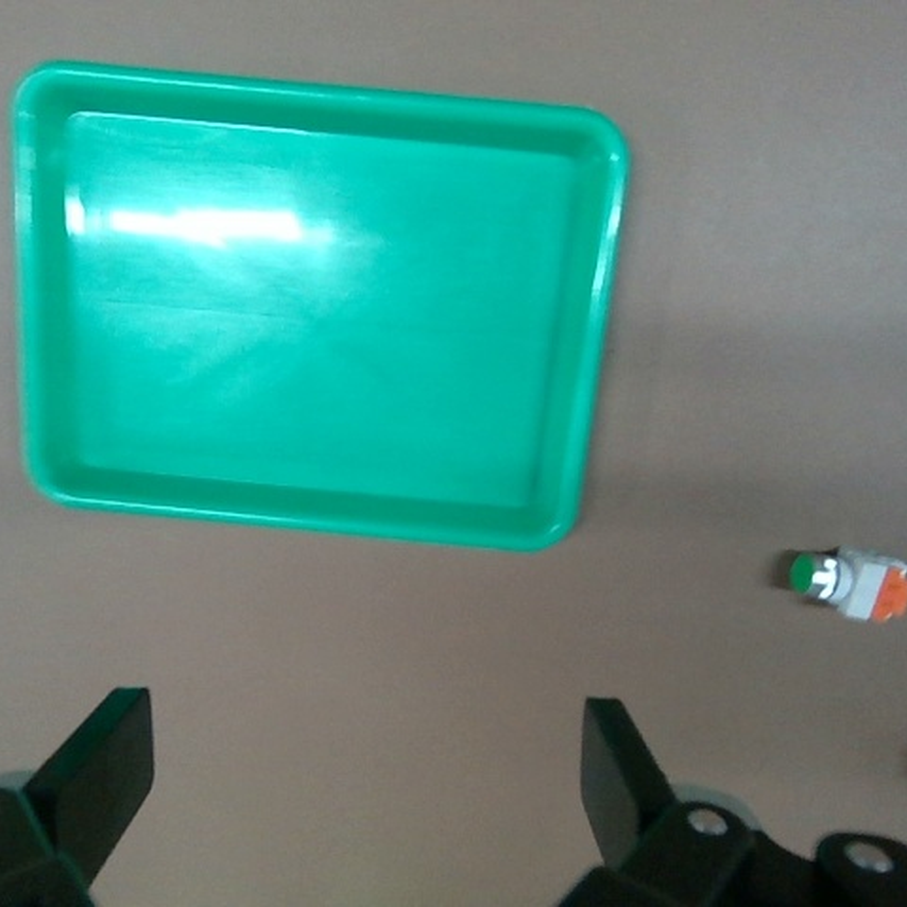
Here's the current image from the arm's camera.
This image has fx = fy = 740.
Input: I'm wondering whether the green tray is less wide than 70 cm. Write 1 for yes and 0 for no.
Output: 1
